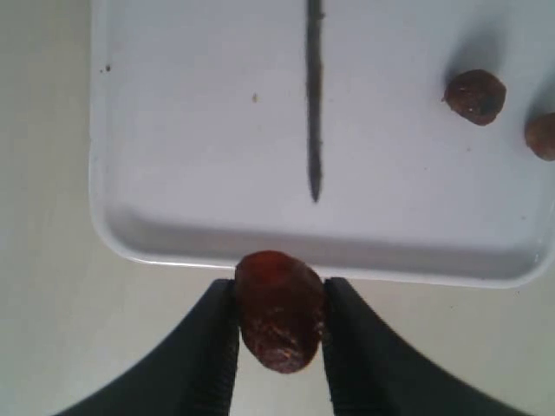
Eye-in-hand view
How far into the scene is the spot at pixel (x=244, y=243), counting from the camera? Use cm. ~23.6 centimeters.
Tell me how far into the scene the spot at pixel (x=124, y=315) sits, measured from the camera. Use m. ~0.241 meters.
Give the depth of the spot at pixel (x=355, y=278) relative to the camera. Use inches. ~9.7 inches.
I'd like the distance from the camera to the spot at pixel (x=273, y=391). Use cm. ~26.9 centimeters.
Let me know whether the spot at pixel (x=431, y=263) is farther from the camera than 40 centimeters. No.
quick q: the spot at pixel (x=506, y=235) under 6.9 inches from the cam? No.
